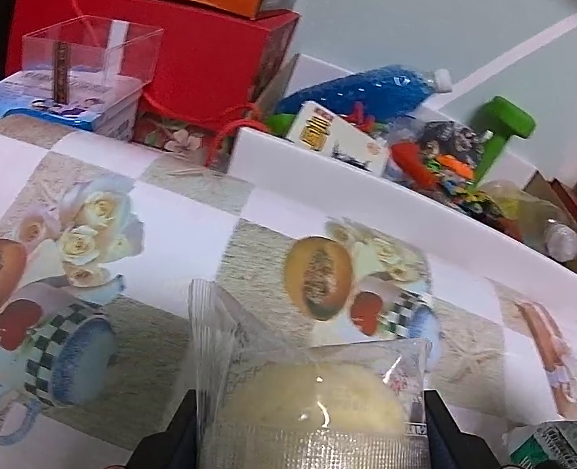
Point (71, 75) is at a depth of 28 centimeters.
The distance separating point (71, 75) and point (431, 5) is roughly 44 centimeters.
In this image, the depth of point (31, 102) is roughly 28 centimeters.
